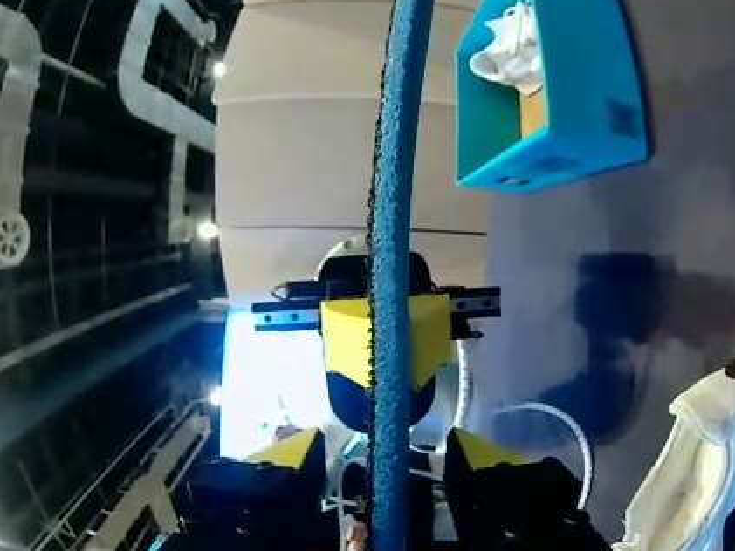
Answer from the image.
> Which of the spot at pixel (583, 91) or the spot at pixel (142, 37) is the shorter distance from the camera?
The spot at pixel (583, 91).
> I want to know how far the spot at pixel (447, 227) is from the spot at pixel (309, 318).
1.80 m.
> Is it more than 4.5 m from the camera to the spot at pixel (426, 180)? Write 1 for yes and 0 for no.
0
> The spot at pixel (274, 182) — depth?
1.84 m.
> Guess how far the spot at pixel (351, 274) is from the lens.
0.21 m.
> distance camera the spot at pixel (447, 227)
1.92 m.
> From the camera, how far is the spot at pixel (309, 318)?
0.20 m.
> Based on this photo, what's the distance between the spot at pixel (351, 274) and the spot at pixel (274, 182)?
1.77 m.
